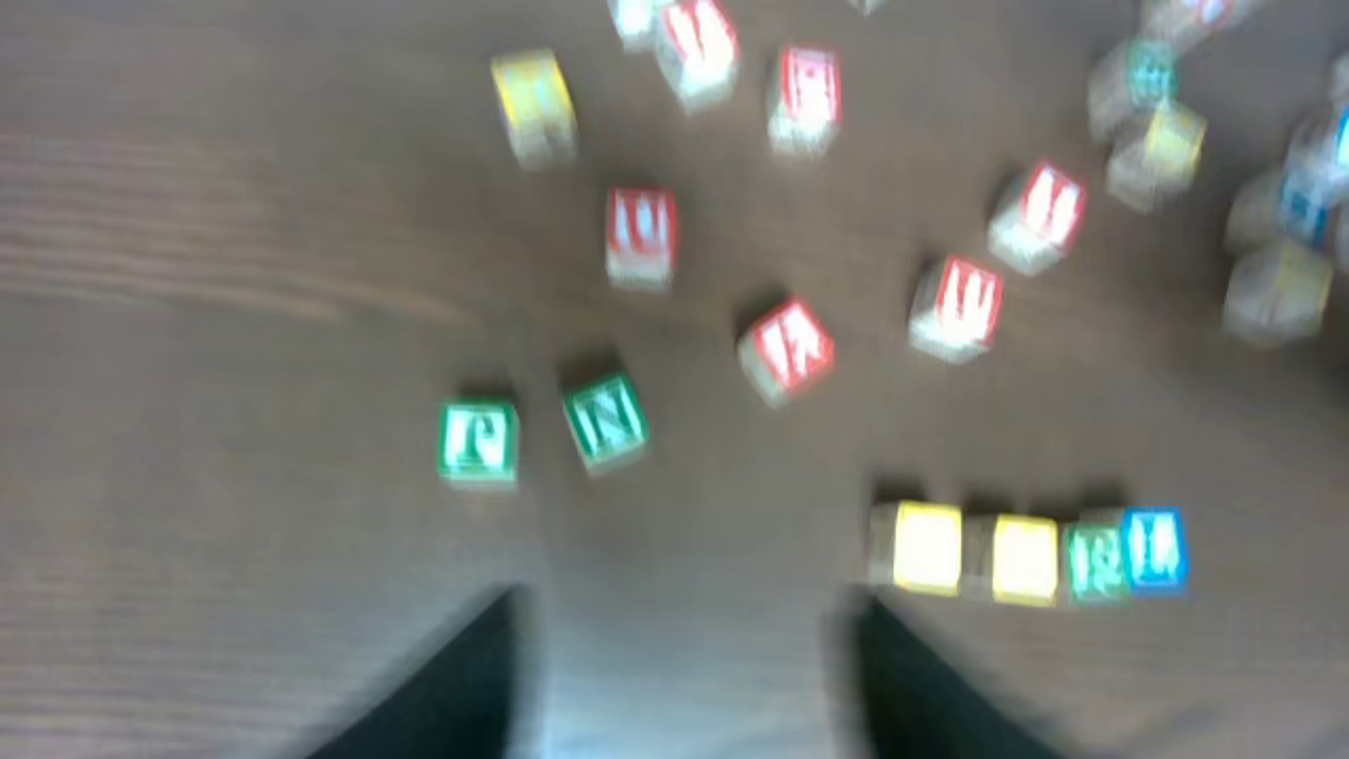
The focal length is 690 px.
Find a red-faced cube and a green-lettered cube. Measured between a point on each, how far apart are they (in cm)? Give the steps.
Red-faced cube: pixel (785, 344), depth: about 30.9 cm
Green-lettered cube: pixel (479, 424), depth: about 28.2 cm
Gap in the image plane: about 13.4 cm
Depth gap = 30.9 - 28.2 = 2.7 cm
Straight-line distance = sqrt(gap in the image plane^2 + depth gap^2) = sqrt(13.4^2 + 2.7^2) = 13.7 cm
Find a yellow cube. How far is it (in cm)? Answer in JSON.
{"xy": [1023, 534], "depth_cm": 30.6}
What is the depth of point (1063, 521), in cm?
34.2
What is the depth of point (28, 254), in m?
0.30
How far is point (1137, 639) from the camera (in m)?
0.34
